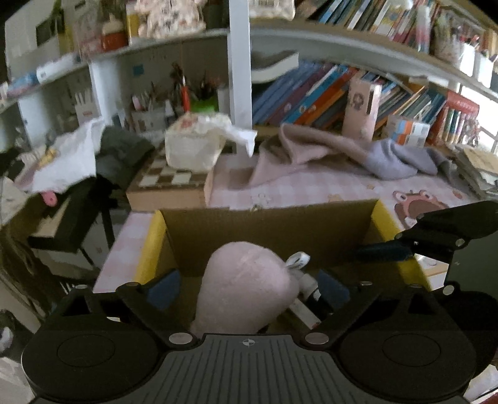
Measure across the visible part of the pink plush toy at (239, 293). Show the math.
Physical size ≈ 7.1 cm
Opposite edges: (201, 284), (288, 306)
Size in pixels = √((288 - 201)² + (306 - 284)²) = 90 px
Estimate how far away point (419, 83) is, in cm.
50.3
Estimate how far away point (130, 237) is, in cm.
34.5
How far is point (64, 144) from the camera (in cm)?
41.4
